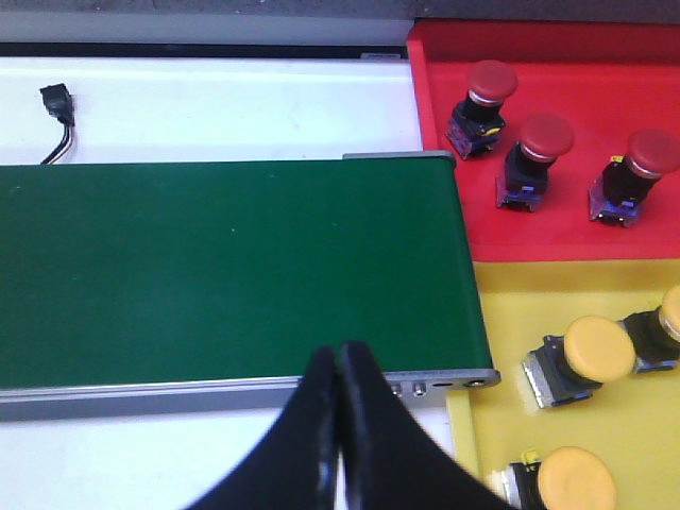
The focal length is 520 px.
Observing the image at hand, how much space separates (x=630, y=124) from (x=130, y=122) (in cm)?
44.5

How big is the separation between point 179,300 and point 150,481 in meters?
0.116

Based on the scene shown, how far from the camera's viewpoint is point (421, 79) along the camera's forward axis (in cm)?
45.4

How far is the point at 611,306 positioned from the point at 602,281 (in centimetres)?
2.0

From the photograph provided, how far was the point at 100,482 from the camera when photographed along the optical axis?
1.060ft

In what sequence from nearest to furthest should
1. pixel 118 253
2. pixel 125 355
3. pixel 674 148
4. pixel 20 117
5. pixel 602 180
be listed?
pixel 125 355 < pixel 118 253 < pixel 674 148 < pixel 602 180 < pixel 20 117

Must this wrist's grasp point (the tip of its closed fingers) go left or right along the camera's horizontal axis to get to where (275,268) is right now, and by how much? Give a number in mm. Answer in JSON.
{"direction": "left", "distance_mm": 40}

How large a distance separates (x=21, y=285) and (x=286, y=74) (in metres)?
0.296

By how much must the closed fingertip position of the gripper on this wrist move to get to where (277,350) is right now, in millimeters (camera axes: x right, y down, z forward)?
(-36, 29, 179)

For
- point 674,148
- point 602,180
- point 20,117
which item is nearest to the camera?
point 674,148

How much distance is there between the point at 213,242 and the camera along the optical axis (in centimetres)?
32.7

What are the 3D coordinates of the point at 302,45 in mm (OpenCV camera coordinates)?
(-33, -192, 511)

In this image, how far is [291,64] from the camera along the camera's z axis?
0.504 m

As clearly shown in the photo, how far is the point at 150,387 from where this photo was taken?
28.5 centimetres

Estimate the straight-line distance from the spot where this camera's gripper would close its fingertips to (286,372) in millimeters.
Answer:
180

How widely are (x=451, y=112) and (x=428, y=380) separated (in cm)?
27.5

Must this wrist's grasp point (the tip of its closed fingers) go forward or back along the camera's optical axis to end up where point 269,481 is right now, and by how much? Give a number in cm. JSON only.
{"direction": "back", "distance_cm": 5.1}

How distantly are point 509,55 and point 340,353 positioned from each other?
47.3cm

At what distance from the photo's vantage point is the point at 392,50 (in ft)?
1.693

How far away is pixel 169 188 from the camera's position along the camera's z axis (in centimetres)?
34.4

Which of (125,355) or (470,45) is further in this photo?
(470,45)

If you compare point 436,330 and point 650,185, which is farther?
point 650,185

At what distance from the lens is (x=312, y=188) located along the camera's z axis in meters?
0.349

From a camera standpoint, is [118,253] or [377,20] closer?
[118,253]

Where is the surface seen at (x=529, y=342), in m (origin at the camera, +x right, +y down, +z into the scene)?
(0.136, 0.070, 0.371)

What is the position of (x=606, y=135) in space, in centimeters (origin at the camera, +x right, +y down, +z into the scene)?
(23.9, -9.5, 46.7)

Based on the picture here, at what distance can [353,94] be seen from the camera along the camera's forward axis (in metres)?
0.489
